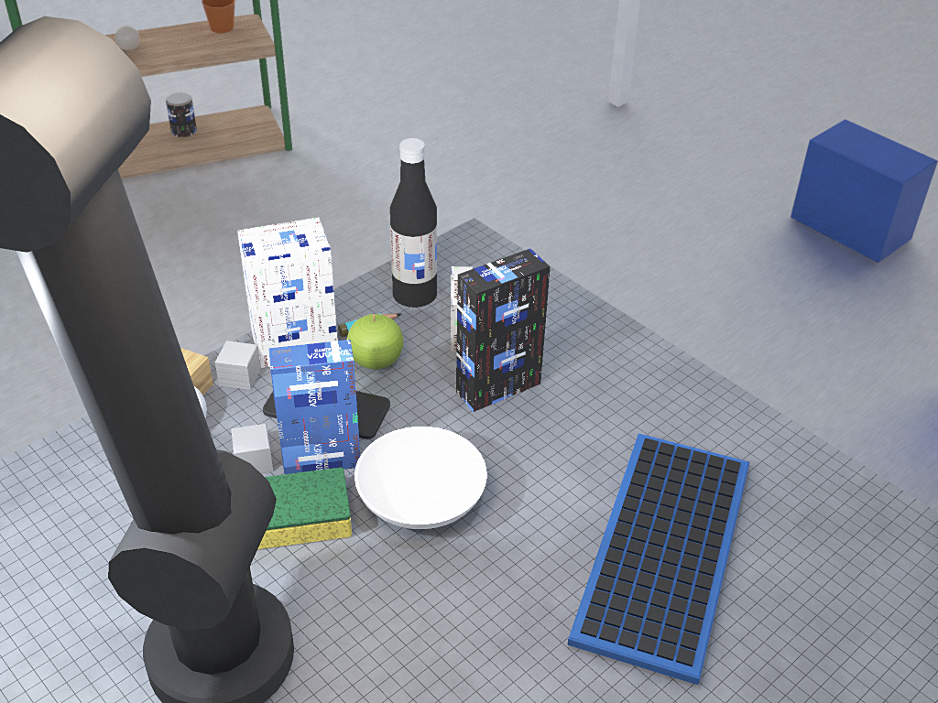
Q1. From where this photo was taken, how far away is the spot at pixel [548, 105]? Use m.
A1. About 3.50 m.

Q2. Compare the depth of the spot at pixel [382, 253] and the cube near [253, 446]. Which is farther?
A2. That's the spot at pixel [382, 253].

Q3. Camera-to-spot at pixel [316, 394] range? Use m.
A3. Its depth is about 1.20 m.

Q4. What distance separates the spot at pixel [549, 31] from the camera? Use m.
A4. The camera is 3.89 m from the spot at pixel [549, 31].

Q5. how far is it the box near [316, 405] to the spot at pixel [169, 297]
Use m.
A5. approx 1.66 m

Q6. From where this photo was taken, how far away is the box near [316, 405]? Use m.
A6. 1.21 m.

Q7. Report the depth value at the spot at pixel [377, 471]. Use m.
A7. It's roughly 1.26 m from the lens.

